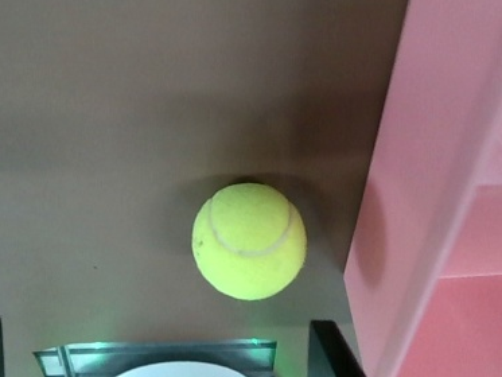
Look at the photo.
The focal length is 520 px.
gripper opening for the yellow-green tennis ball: 2.4 in
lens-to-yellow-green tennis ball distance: 10.6 in
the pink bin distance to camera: 14.3 in
